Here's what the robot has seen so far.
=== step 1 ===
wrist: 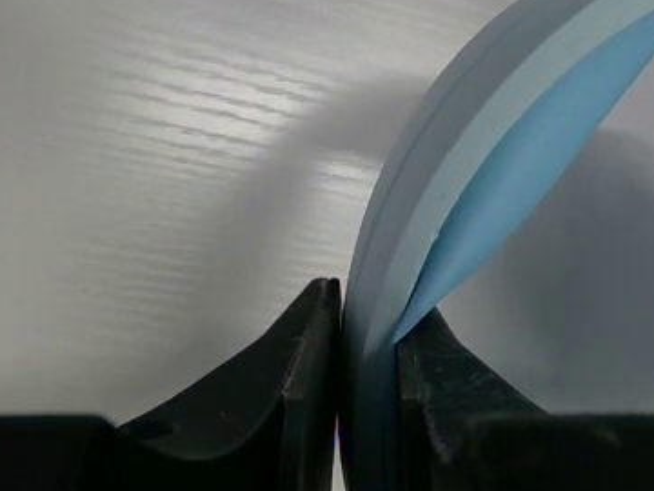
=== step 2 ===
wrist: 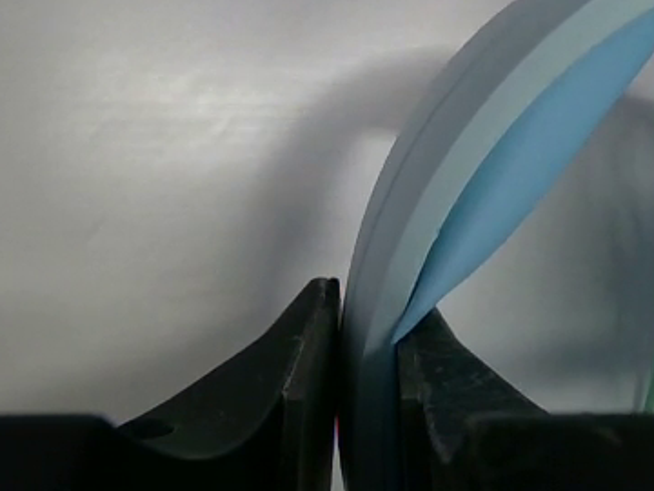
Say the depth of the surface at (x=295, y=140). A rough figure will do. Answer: roughly 169 mm
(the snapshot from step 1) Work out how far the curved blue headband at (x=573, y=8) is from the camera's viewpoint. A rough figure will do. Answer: roughly 98 mm
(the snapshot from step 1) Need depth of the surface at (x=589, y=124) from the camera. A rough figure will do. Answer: roughly 110 mm
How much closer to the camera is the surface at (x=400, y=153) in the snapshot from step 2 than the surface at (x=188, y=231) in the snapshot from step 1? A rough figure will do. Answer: 70 mm
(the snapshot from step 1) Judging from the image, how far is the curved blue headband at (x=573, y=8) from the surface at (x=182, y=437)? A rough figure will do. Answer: roughly 77 mm
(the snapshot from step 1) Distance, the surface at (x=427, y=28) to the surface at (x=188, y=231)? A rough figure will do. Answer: roughly 92 mm
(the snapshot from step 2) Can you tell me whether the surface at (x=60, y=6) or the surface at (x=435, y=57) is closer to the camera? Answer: the surface at (x=60, y=6)
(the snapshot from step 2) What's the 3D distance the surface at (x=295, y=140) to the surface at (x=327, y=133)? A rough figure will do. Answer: roughly 8 mm
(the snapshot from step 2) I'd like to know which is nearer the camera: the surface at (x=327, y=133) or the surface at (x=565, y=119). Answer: the surface at (x=565, y=119)
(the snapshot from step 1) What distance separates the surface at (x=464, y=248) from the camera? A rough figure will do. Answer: roughly 109 mm
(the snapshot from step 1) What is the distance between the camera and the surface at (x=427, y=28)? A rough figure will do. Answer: roughly 208 mm
